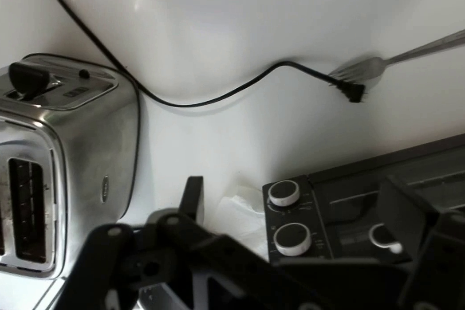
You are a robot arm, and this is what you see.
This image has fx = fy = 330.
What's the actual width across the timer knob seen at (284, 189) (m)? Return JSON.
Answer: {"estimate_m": 0.042}
